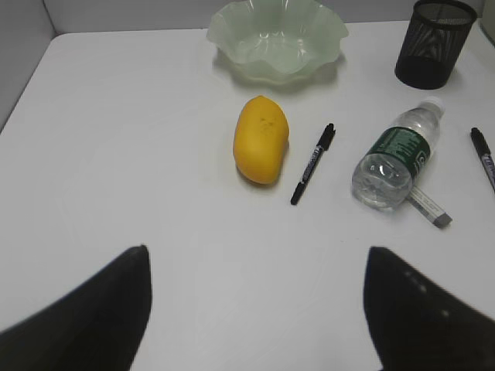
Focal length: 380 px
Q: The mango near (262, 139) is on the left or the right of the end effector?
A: Right.
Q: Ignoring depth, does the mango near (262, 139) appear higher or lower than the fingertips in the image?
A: Higher.
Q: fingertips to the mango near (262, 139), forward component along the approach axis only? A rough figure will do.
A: 12 inches.
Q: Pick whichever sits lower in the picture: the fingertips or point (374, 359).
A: Point (374, 359).
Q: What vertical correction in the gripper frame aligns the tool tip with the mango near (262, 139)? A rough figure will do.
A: Down by 2 inches.
